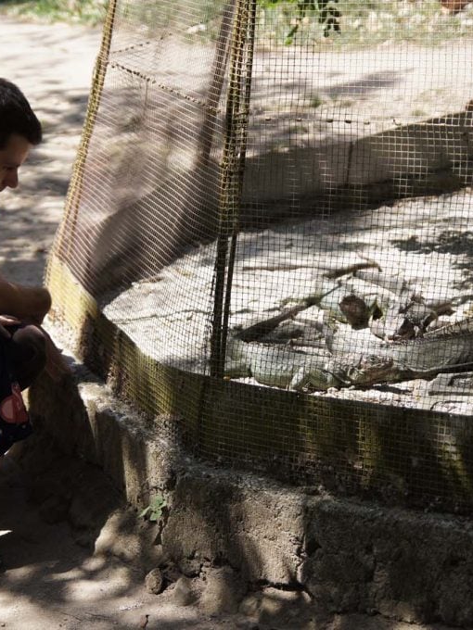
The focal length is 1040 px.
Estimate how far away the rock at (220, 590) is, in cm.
310.9
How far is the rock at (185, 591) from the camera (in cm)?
313.9
